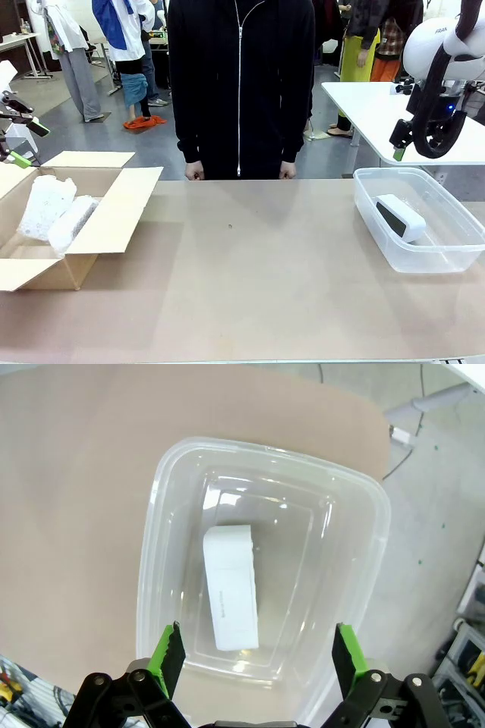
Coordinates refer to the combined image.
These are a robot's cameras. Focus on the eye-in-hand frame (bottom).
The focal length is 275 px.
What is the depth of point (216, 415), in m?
0.292
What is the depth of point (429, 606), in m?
1.231
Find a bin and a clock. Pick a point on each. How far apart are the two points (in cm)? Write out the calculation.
Bin: pixel (265, 449), depth ~ 20.5 cm
Clock: pixel (231, 587), depth ~ 27.4 cm
Gap across the image ~ 11.9 cm
Depth gap = 27.4 - 20.5 = 6.9 cm
Distance = sqrt(gap across the image**2 + depth gap**2) = sqrt(11.9**2 + 6.9**2) = 13.8 cm
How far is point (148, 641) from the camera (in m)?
0.278
